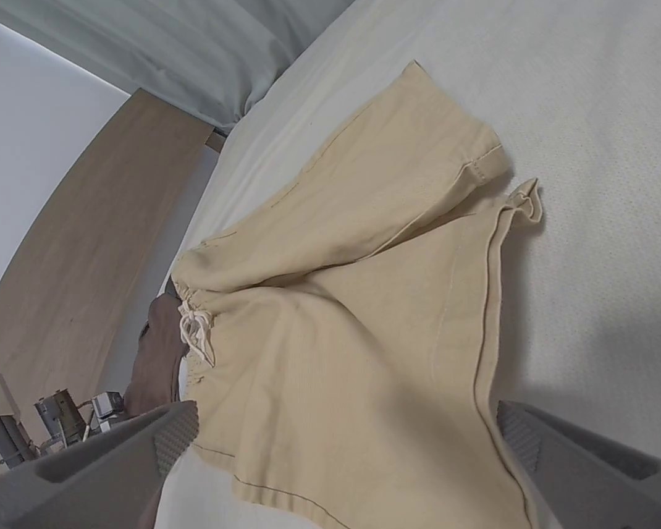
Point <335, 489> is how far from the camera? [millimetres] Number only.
176

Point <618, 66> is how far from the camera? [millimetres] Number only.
122

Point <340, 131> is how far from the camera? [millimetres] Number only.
382

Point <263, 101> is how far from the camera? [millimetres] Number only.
1099

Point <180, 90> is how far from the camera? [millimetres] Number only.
1199

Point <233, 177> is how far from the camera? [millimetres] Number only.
801

